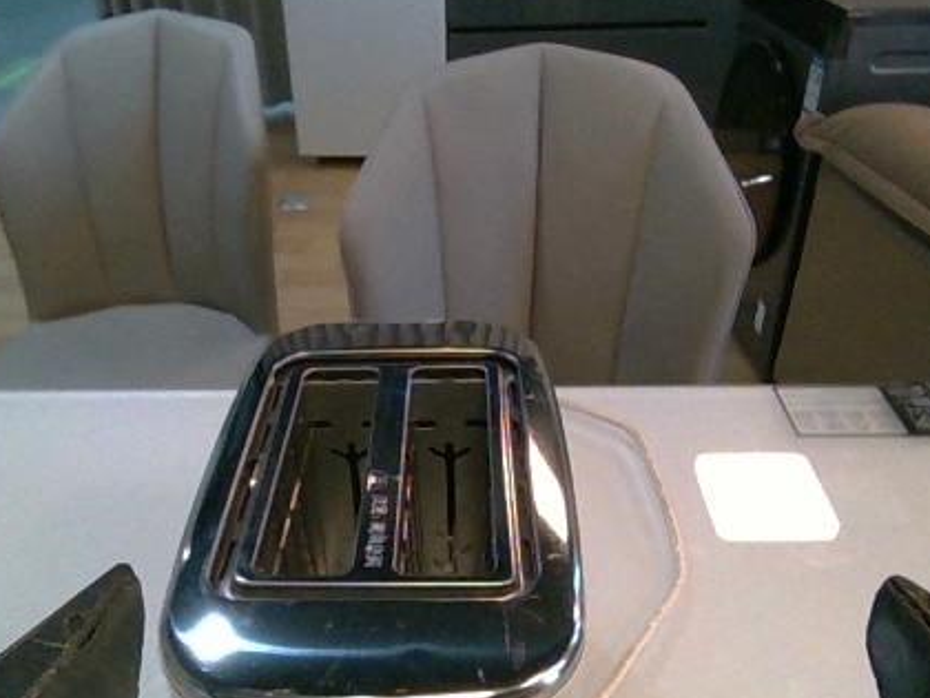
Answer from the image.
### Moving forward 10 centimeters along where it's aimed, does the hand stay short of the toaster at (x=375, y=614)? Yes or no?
Yes.

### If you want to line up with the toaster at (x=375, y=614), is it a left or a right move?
Left.

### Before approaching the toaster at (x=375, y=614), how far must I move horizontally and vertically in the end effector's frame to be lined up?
Left by 2.7 centimeters; down by 13.8 centimeters.

